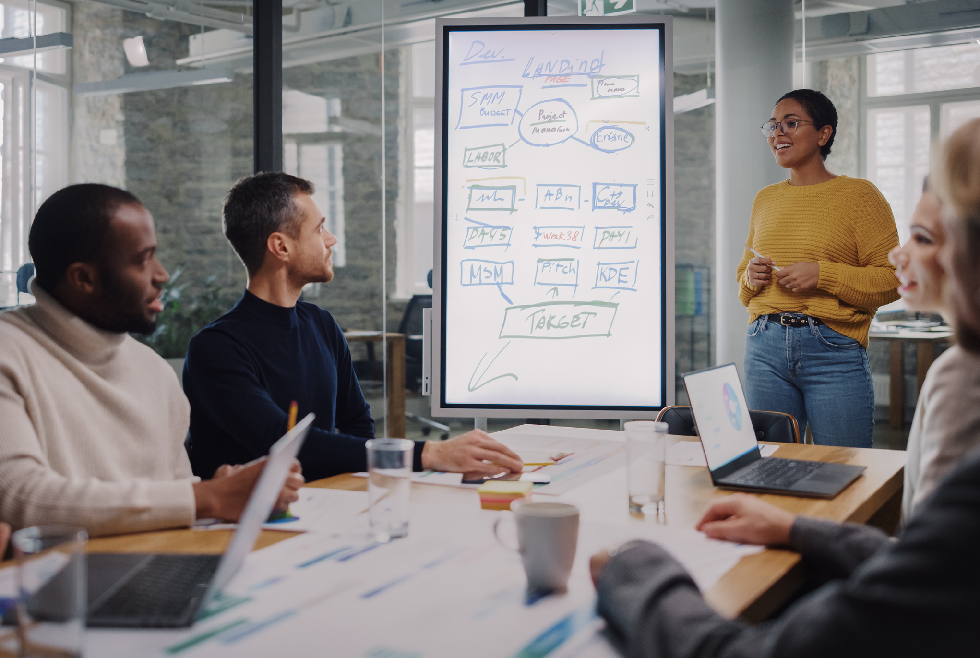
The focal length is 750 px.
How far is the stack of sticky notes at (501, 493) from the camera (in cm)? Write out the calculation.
Opposite edges: (477, 490), (530, 491)
True size ~ 8.8 cm
Size in the image = sqrt((530 - 477)**2 + (491 - 490)**2) = 53 px
Depth = focal length * true size / size in the image = 750 * 8.8 / 53 = 124.5 cm
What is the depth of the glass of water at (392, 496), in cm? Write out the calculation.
Opposite edges: (387, 438), (387, 541)
True size ~ 15.0 cm
Size in the image = 541 - 438 = 103 px
Depth = focal length * true size / size in the image = 750 * 15.0 / 103 = 109.2 cm
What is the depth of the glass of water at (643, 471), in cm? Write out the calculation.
Opposite edges: (658, 422), (658, 520)
True size ~ 16.7 cm
Size in the image = 520 - 422 = 98 px
Depth = focal length * true size / size in the image = 750 * 16.7 / 98 = 127.8 cm
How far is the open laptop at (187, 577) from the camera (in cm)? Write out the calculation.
Opposite edges: (87, 565), (314, 419)
True size ~ 29.9 cm
Size in the image = sqrt((314 - 87)**2 + (565 - 419)**2) = 270 px
Depth = focal length * true size / size in the image = 750 * 29.9 / 270 = 83.1 cm
